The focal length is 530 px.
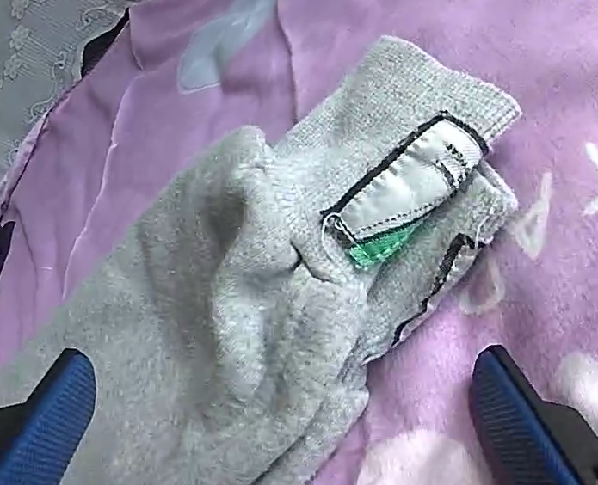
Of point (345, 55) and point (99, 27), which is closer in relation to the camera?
point (345, 55)

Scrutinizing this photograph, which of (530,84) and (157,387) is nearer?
(530,84)

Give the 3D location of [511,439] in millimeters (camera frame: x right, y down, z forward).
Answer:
(40, 38, 90)

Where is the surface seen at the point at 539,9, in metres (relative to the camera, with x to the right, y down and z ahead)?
(0.083, -0.078, 0.154)

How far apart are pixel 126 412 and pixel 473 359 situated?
0.471 feet

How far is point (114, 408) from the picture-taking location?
0.205m

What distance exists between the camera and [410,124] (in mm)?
143

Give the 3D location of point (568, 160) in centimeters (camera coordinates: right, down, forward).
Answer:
(6.7, -2.0, 11.9)

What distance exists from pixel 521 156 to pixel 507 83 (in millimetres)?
31

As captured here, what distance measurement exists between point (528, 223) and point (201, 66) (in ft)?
1.207

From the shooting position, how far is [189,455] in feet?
0.466

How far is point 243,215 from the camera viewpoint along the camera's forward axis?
15.0 cm

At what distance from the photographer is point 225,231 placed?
17.3 centimetres

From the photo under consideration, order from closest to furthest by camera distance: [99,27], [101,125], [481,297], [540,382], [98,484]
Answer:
[540,382] < [481,297] < [98,484] < [101,125] < [99,27]

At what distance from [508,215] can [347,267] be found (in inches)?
1.70

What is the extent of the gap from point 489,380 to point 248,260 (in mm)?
70

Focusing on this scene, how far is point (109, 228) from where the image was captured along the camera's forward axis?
1.209ft

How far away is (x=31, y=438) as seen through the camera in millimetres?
82

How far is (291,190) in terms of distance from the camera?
0.149 m

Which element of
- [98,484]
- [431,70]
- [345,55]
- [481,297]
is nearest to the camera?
[481,297]

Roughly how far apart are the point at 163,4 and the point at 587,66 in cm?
64.6

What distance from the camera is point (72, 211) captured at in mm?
508

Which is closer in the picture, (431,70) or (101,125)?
(431,70)
